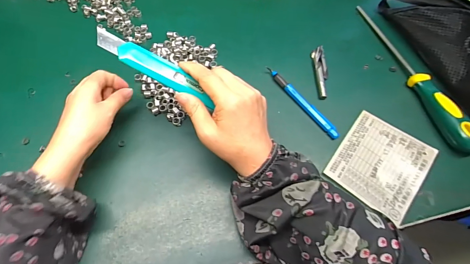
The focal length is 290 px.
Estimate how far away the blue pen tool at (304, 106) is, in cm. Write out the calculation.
Edge pixels: (269, 68), (338, 138)
True size across the line of sight ≈ 12.8 cm
Size in the image = √((338 - 269)² + (138 - 68)²) = 98 px
Depth = focal length × true size / size in the image = 290 × 12.8 / 98 = 37.9 cm
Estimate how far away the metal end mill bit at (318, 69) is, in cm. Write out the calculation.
Edge pixels: (316, 48), (326, 98)
True size across the line of sight ≈ 7.1 cm
Size in the image = √((326 - 316)² + (98 - 48)²) = 51 px
Depth = focal length × true size / size in the image = 290 × 7.1 / 51 = 40.4 cm
